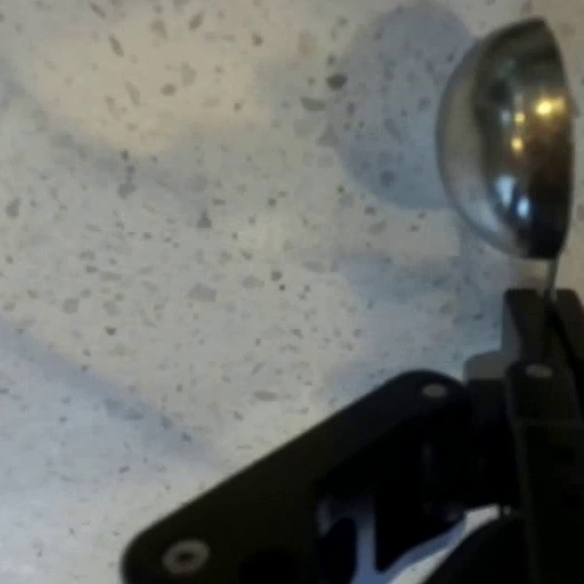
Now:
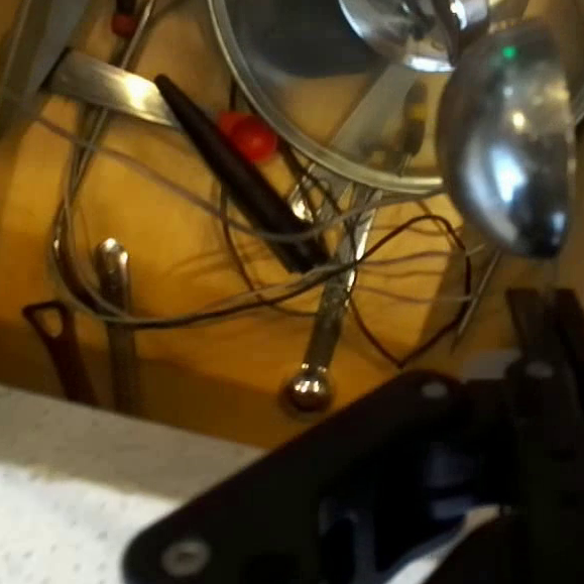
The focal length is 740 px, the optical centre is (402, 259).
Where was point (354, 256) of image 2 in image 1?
out of view
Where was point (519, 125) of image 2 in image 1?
moved
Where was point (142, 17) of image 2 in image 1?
out of view
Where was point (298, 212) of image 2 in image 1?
out of view
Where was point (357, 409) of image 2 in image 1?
on the gripper
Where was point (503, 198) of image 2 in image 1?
moved
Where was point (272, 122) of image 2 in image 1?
out of view
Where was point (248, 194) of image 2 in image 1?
out of view
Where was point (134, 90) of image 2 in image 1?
out of view
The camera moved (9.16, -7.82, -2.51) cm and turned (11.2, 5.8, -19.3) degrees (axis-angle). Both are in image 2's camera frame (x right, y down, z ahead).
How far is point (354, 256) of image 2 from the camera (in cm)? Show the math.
Match in image 1: out of view, so can't triangulate
Depth: about 33.0 cm
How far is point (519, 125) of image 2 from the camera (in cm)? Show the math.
Match in image 1: it moved, so can't triangulate
Depth: about 13.0 cm
